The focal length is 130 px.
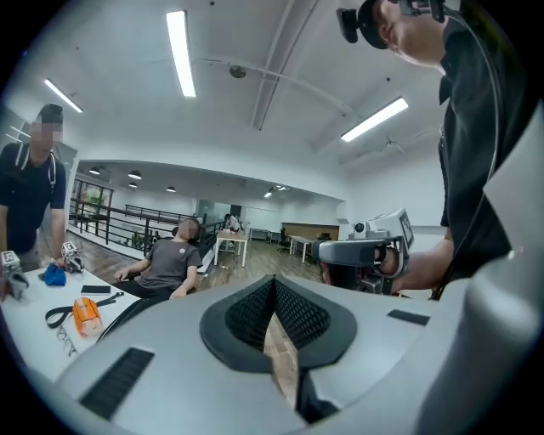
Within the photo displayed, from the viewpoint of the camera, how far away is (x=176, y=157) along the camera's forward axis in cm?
222.1

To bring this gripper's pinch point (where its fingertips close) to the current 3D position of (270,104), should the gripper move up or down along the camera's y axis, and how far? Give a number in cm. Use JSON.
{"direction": "up", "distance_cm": 218.3}

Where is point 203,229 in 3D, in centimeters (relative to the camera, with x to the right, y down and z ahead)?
(-140.8, 31.7, 245.3)

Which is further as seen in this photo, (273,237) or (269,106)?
(273,237)

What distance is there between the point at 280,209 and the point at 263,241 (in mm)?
1986

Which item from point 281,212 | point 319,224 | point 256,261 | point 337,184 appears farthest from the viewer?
point 281,212

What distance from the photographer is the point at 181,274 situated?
882 mm

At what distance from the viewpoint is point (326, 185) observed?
3.207 metres

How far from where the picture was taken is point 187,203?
5582mm

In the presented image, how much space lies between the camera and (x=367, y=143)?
7.691ft

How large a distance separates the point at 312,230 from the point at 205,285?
4387mm

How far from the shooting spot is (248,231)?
643.3cm

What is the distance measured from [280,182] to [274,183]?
12.5 centimetres

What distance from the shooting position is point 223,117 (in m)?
2.470

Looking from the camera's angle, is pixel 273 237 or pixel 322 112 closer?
pixel 322 112

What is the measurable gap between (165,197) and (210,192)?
2.549 metres

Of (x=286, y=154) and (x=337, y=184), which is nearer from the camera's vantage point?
(x=286, y=154)

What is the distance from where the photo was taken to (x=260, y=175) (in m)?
2.723

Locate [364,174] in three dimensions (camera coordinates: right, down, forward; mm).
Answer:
(2508, -1087, 2959)

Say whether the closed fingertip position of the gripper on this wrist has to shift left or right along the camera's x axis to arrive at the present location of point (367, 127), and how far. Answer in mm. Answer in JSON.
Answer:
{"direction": "right", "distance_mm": 1456}

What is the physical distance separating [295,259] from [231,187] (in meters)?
4.064

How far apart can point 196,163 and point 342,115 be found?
3.086 metres

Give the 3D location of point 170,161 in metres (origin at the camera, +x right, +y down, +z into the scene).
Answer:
(-2.140, -1.115, 2.178)

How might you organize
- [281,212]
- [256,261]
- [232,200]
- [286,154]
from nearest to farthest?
[286,154]
[256,261]
[232,200]
[281,212]

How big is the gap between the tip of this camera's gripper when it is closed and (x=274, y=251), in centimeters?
565.5

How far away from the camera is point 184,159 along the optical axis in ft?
7.464

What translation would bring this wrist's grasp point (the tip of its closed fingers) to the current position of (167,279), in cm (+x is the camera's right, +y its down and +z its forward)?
(-85.9, 47.3, 69.4)
